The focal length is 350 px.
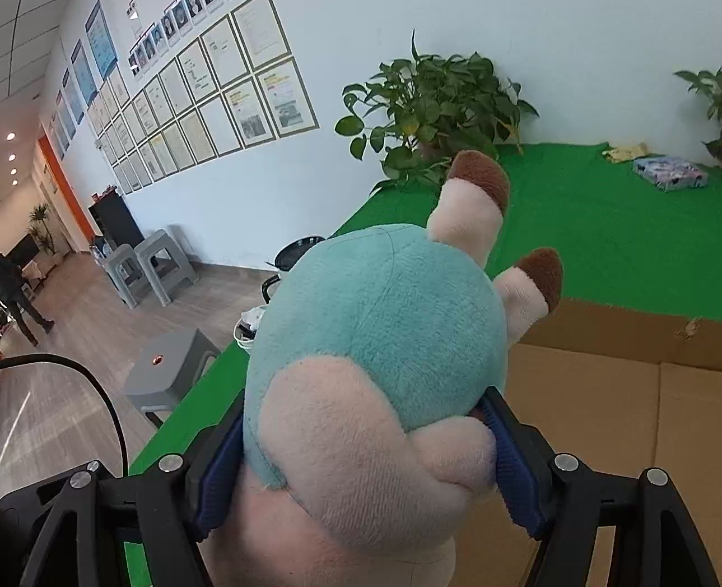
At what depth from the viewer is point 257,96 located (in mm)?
1561

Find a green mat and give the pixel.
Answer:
[619,248]

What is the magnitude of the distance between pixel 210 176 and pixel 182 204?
679 mm

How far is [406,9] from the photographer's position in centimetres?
94.0

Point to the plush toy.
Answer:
(378, 337)

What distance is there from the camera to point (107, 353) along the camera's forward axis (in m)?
2.361

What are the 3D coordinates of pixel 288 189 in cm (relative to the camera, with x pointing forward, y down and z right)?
(189.2, -60.1, -41.6)

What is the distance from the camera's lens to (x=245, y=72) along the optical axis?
1481 millimetres

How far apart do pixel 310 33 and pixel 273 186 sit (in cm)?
96.7

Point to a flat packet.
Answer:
(670,172)

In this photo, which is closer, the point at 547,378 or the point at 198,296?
the point at 547,378

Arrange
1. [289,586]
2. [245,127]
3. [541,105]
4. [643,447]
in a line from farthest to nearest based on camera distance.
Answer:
[245,127] > [541,105] > [643,447] > [289,586]

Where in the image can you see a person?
[9,281]

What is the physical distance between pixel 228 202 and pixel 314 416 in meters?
2.505

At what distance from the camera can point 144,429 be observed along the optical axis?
1.573 m

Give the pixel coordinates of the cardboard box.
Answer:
(675, 416)

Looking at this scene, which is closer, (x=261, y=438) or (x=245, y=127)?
(x=261, y=438)

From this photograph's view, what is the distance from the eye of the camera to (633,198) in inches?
24.72

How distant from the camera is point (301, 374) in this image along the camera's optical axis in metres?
0.085

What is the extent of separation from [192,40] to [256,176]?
1016mm

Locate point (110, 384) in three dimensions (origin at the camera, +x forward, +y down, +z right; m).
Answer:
(2.009, 0.666, -1.886)

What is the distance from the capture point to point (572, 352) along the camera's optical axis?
393 mm
